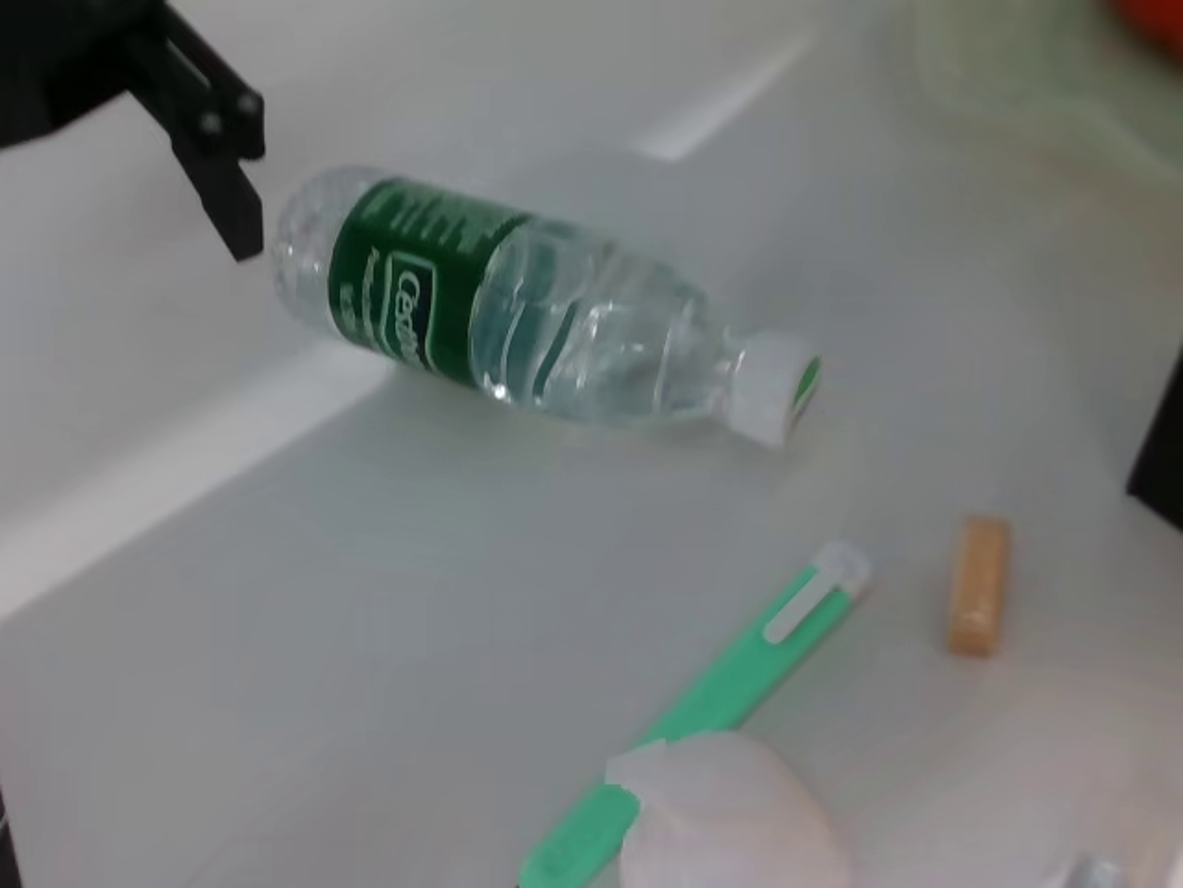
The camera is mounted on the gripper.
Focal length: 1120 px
the bottle at 511,304 physical width (millimeters): 56
object length the bottle at 511,304 (millimeters): 179
camera-to-bottle at 511,304 distance (millimeters): 321
